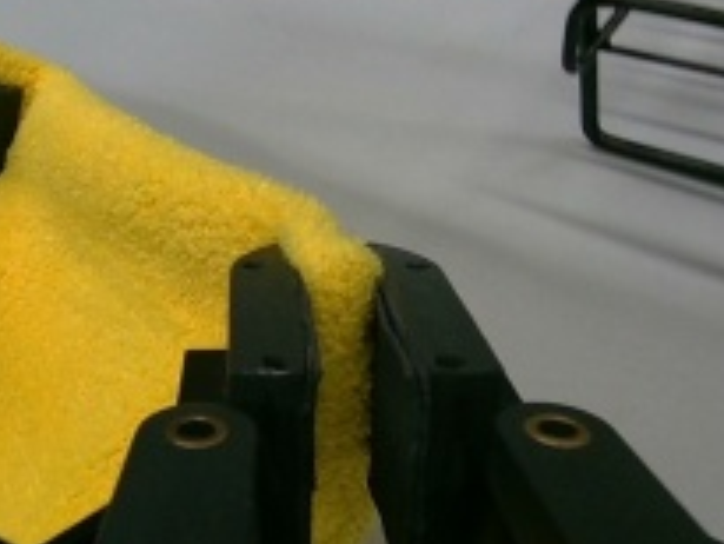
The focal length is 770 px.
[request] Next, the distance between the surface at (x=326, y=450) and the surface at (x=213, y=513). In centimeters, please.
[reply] 3.9 cm
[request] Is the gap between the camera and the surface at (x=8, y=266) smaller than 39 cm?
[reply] Yes
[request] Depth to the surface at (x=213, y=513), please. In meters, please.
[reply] 0.057 m
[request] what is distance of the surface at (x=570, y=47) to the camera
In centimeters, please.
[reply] 18.2 cm
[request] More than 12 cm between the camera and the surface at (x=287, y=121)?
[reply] Yes
